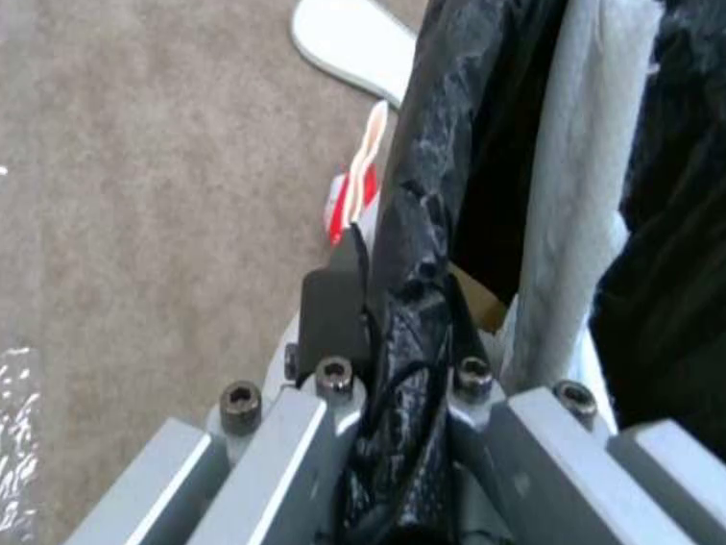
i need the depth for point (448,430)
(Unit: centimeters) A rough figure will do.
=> 10 centimeters
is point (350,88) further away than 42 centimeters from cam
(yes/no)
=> Yes
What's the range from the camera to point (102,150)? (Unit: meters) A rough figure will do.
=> 0.56 meters
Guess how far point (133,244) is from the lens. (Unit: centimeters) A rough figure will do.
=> 52 centimeters
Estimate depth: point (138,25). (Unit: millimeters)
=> 660 millimeters
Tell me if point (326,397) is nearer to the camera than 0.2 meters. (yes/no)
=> Yes
